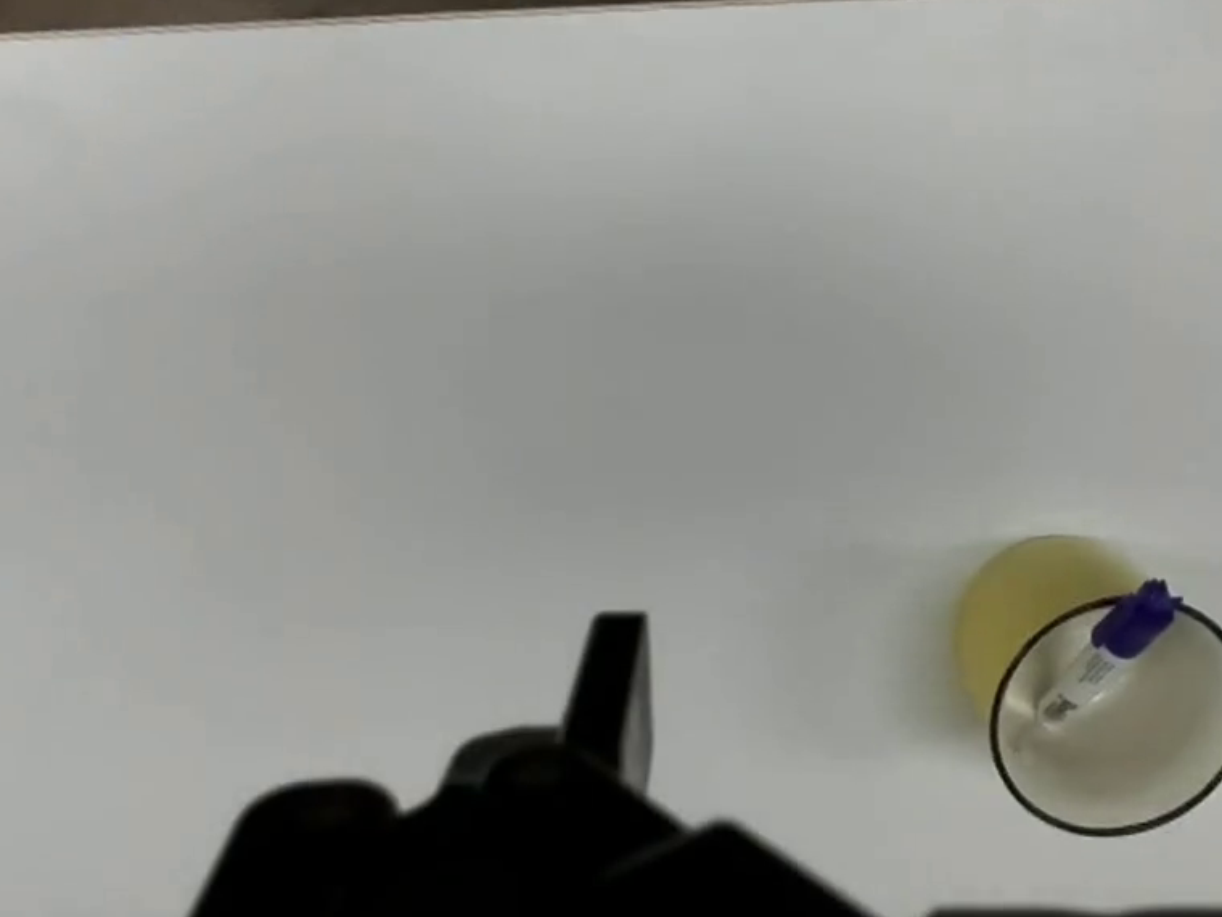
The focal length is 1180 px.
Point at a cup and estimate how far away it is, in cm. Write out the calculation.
Position in the image: (1113, 771)
Edges: (1045, 536), (1165, 823)
Span in the image = sqrt((1165 - 1045)^2 + (823 - 536)^2) = 311 px
Actual span ≈ 12.1 cm
Distance from the camera = focal length * actual span / span in the image = 1180 * 12.1 / 311 = 45.9 cm
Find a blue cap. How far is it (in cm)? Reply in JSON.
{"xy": [1135, 621], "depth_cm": 39.7}
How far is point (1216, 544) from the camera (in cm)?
50.3
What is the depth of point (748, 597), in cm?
49.8
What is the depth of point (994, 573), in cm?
48.9
